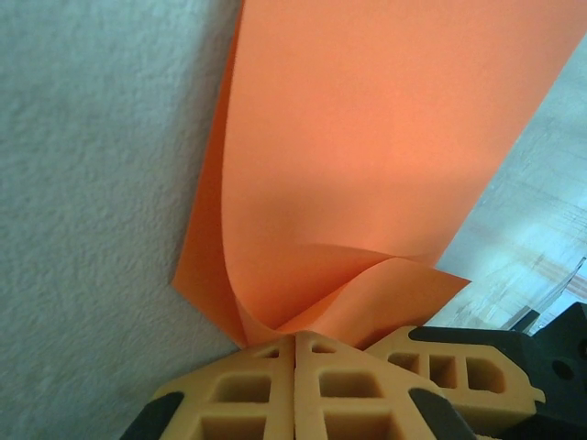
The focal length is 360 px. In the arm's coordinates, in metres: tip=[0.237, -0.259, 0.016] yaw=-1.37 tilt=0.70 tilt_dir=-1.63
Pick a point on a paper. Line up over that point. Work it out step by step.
Paper: pixel (367, 137)
Spot straight below the gripper: (288, 342)
Gap right in the picture ≈ 0.019 m
Gap up in the picture ≈ 0.053 m
Picture right, in the arm's axes = (cos(yaw), sin(yaw)) = (cos(-1.37), sin(-1.37)) = (0.199, -0.980)
Picture up, in the arm's axes = (-sin(yaw), cos(yaw)) = (0.980, 0.199)
Move = gap right * picture right + gap up * picture up = 0.019 * (0.199, -0.980) + 0.053 * (0.980, 0.199) = (0.056, -0.008) m
New position = tip + move = (0.237, -0.259) + (0.056, -0.008) = (0.293, -0.267) m
Distance to move = sqrt(0.056^2 + (-0.008)^2) = 0.057 m
Already lined up (within 0.02 m)? 0.057 >= 0.02, so no
